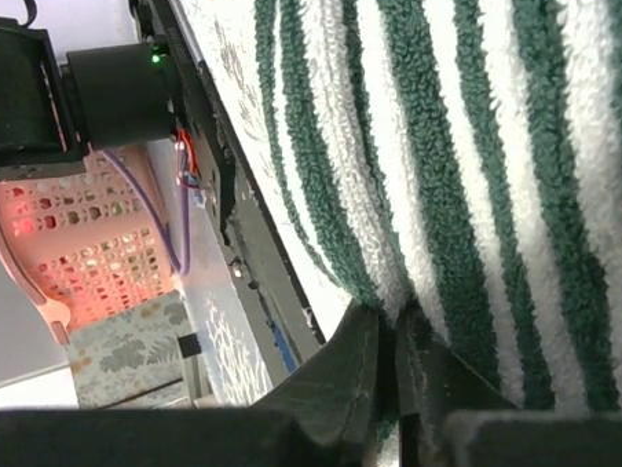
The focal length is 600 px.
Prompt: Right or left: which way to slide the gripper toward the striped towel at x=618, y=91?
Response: right

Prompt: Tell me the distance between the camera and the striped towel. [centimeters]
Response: 6.6

